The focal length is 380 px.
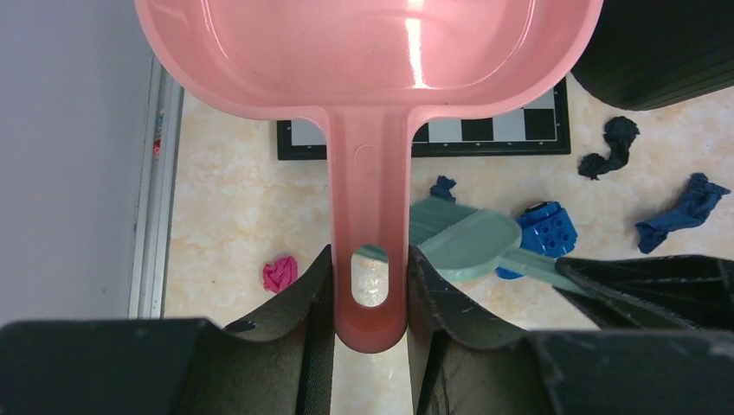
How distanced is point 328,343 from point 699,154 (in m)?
0.534

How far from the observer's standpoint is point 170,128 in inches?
15.96

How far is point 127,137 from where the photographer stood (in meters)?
0.401

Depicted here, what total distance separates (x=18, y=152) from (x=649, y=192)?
606 millimetres

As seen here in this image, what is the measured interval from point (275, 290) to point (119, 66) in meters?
0.283

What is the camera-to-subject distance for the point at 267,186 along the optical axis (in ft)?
1.327

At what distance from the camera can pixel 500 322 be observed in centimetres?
7.8

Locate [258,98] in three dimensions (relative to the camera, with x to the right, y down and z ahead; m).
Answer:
(-0.040, -0.038, 0.130)

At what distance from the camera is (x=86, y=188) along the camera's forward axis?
34.4 cm

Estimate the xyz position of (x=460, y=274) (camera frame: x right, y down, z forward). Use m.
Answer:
(0.056, 0.044, 0.243)

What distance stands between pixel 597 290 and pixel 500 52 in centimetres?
15.0

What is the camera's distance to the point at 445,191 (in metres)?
0.411

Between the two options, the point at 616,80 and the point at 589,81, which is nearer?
the point at 616,80

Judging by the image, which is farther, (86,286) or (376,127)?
(86,286)

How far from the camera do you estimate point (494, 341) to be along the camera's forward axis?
6.8 cm

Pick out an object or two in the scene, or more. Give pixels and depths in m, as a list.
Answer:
- pink dustpan (372,60): 0.140 m

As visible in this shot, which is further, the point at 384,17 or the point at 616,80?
the point at 616,80

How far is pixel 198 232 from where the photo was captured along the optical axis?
0.397m
